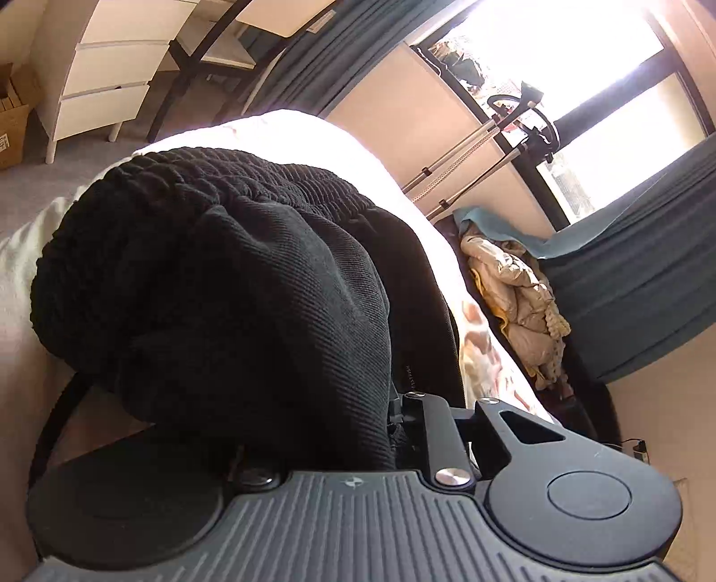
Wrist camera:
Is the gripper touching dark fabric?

Yes, it is.

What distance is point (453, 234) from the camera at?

1.39 meters.

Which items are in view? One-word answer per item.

Garment, bed, drawers, chair, curtains, window, box, gripper

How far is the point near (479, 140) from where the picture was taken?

1.18 meters.

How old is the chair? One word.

Unknown

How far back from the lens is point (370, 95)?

1.48 meters.

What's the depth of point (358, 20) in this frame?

1.21 meters.

